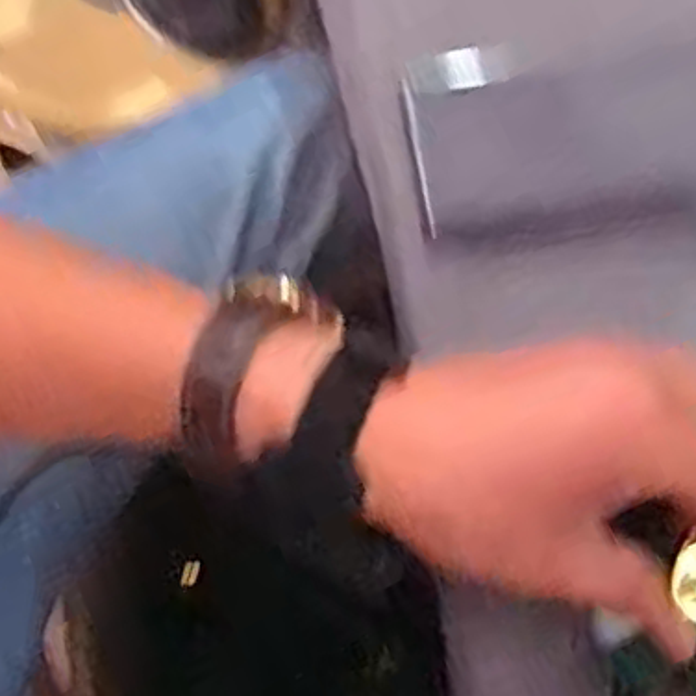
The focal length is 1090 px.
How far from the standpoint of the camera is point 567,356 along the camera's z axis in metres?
0.349

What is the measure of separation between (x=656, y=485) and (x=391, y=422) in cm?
8.3

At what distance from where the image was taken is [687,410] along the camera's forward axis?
0.345 meters

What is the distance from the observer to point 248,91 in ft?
1.852

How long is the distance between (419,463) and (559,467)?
4.3 cm

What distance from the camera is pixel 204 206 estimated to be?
577 mm

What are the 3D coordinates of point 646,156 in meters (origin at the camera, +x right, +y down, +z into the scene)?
(0.127, -0.082, 0.454)

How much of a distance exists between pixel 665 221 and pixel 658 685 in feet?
0.593

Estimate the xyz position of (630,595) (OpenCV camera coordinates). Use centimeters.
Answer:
(9.4, 8.1, 37.1)

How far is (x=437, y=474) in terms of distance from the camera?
341mm

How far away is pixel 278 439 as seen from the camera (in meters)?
0.343

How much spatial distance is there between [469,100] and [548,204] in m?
0.055

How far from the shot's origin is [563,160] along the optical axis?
453 millimetres

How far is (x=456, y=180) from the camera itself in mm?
450

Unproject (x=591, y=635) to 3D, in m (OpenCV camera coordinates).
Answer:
(0.095, 0.111, 0.436)

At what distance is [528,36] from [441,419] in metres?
0.275

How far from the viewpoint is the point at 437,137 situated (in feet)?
1.471
